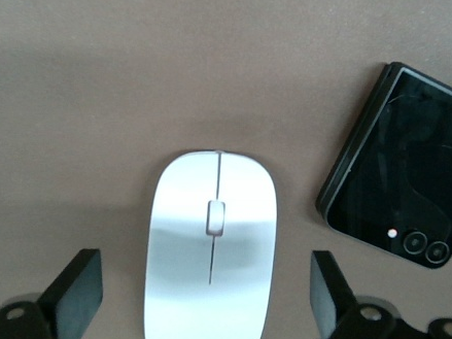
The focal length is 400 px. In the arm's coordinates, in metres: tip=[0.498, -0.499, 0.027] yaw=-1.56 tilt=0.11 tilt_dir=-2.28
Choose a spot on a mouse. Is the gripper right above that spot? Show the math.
Mouse: at (210, 272)
Going straight down, the gripper lands at: (205, 263)
Error right in the picture: about 0.003 m
Error up in the picture: about -0.005 m
Picture right, in the arm's axes = (cos(yaw), sin(yaw)) = (cos(-1.56), sin(-1.56)) = (0.011, -1.000)
Picture up, in the arm's axes = (-sin(yaw), cos(yaw)) = (1.000, 0.011)
Move = error right * picture right + error up * picture up = 0.003 * (0.011, -1.000) + (-0.005) * (1.000, 0.011) = (-0.005, -0.003) m
Goal = tip + move = (0.498, -0.499) + (-0.005, -0.003) = (0.493, -0.502) m
Length of the move = sqrt((-0.005)^2 + (-0.003)^2) = 0.006 m
Lined up (within 0.02 m)? 0.006 < 0.02, so yes
